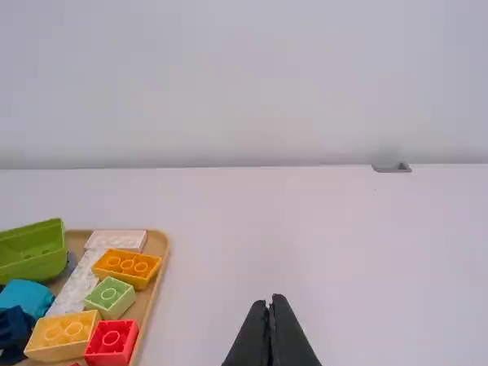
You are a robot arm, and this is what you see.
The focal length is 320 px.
Q: If the wrist camera were remounted upside down, on which side of the gripper would the yellow block located at (60, 337) show up in its photos, right or left?
A: right
B: left
A: A
Q: If the hand sits mid-frame, which side of it, right or left, has more room to spare because of the red block located at (111, 346)?
A: right
B: left
A: A
Q: If the light green block located at (112, 297) were moved farther out on its current side of the gripper, which way would it go in the image, left or right?
A: right
B: left
A: B
